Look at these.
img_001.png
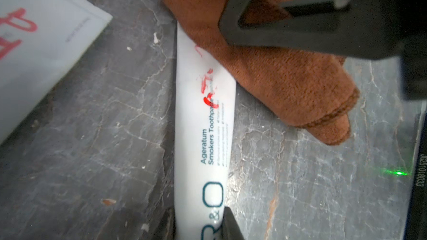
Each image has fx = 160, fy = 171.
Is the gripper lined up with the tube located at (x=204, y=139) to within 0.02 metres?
No.
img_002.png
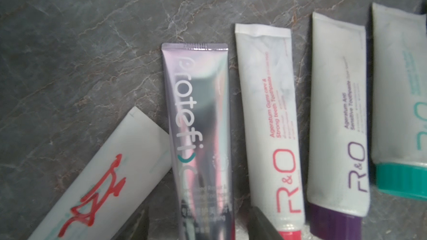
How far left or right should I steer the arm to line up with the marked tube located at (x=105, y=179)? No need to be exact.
Left 0.06 metres.
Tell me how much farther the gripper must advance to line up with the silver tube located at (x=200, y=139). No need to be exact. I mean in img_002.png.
0.03 metres.
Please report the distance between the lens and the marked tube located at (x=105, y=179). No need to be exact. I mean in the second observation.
0.10 metres.
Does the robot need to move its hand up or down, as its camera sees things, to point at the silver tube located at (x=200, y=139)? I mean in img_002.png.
Up.
